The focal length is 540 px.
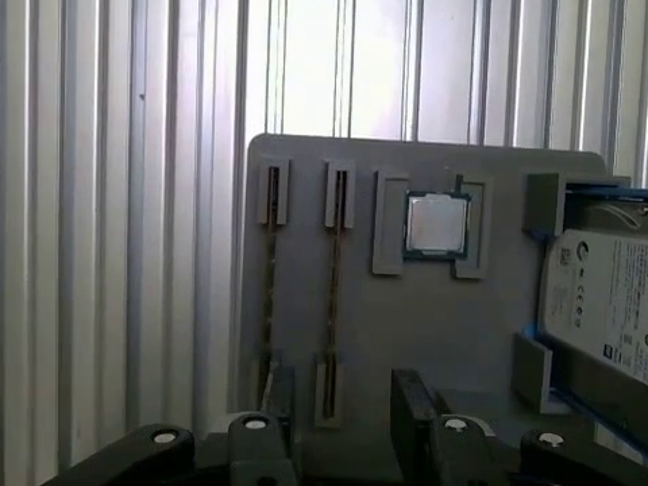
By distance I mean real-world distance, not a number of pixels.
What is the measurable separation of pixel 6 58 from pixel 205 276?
0.555 ft

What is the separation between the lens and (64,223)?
0.997 ft

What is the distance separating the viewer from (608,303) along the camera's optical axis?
247mm

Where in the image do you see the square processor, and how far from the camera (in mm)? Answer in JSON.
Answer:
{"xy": [436, 223], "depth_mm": 297}

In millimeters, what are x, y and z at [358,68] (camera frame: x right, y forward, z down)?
(20, 304, -101)

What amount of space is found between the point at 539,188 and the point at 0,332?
1.045ft

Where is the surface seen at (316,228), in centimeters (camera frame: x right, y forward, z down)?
(-0.4, 30.2, -0.8)

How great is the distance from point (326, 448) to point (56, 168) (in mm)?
226

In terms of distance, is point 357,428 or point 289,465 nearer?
point 289,465

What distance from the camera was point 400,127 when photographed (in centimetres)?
30.8

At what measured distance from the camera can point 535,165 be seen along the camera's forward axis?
0.307m

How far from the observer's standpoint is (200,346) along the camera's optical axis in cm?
31.5

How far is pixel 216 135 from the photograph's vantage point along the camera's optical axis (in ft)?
0.996

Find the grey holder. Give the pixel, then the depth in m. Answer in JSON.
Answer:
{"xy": [413, 336], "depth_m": 0.314}

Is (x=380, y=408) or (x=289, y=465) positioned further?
(x=380, y=408)

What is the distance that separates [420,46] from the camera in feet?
0.999

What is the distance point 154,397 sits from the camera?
12.45 inches

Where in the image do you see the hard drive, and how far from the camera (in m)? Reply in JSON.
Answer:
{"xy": [629, 309], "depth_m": 0.233}

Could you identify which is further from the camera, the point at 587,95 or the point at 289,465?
the point at 587,95

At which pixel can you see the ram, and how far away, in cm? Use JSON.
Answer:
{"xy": [332, 296], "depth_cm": 30.4}

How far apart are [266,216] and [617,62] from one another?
225mm
